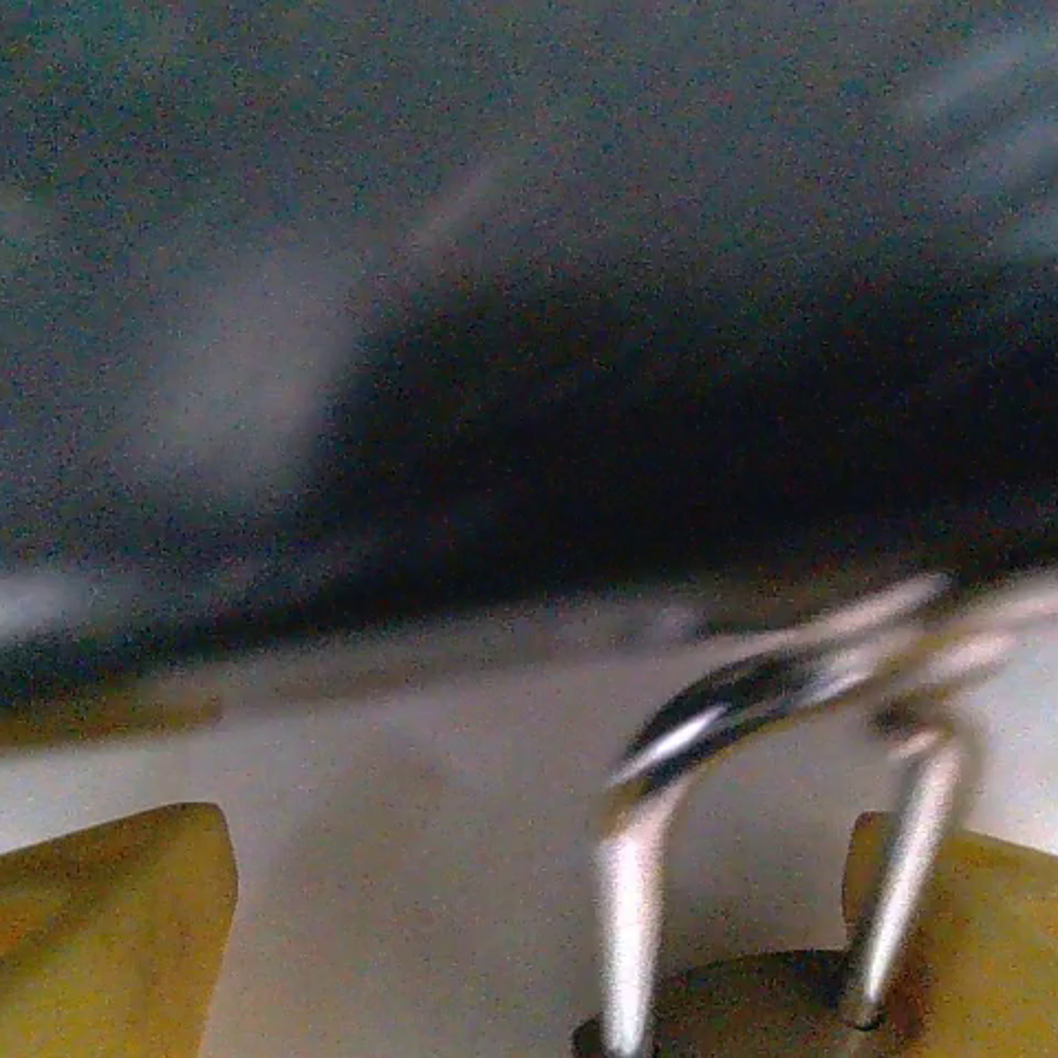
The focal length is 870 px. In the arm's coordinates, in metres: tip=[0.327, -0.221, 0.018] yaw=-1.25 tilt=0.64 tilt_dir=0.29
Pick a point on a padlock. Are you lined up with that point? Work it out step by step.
Padlock: at (737, 1019)
Spot straight below the gripper: (537, 842)
Offset right in the image ≈ 0.017 m
Offset up in the image ≈ -0.012 m
Image right, in the arm's axes = (cos(yaw), sin(yaw)) = (cos(-1.25), sin(-1.25)) = (0.315, -0.949)
Image up, in the arm's axes = (-sin(yaw), cos(yaw)) = (0.949, 0.315)
Move = offset right × image right + offset up × image up = 0.017 × (0.315, -0.949) + (-0.012) × (0.949, 0.315) = (-0.006, -0.020) m
Target = tip + move = (0.327, -0.221) + (-0.006, -0.020) = (0.321, -0.241) m
Distance to move = √((-0.006)² + (-0.020)²) = 0.021 m
Lined up (within 0.02 m)? 0.021 ≥ 0.02, so no
